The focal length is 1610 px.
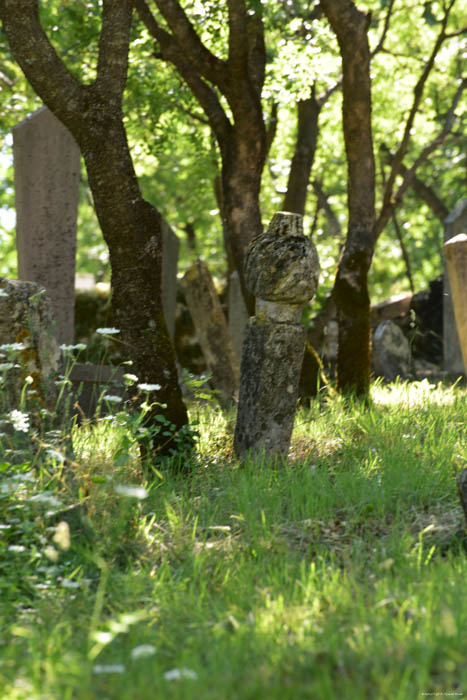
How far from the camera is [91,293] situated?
85.3ft

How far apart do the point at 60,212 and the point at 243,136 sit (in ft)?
7.98

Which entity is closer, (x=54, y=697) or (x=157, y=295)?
(x=54, y=697)

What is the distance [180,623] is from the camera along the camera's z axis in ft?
23.0

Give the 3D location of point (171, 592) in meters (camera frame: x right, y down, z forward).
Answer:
(-0.29, 1.14, 7.55)

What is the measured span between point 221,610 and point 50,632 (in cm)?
77

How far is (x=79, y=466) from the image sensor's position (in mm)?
8773

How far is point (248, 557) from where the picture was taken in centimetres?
849

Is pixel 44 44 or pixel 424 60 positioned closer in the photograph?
pixel 44 44

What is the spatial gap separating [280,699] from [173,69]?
1899 centimetres

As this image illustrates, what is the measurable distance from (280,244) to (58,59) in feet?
7.47

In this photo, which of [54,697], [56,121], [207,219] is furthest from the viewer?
[207,219]

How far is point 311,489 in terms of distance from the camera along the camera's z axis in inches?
405

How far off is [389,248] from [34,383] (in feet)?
123

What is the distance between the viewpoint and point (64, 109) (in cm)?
1231

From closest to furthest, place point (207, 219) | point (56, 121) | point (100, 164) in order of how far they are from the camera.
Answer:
point (100, 164) < point (56, 121) < point (207, 219)

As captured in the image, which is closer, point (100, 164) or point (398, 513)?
point (398, 513)

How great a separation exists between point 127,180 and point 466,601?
6.30 metres

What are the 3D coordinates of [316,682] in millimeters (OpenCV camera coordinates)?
(289, 1156, 5594)

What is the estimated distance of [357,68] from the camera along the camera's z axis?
54.2 feet

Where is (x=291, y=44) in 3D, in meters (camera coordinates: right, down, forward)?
(0.70, -3.66, 19.28)

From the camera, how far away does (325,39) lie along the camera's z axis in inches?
827

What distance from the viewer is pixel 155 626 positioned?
23.2 ft
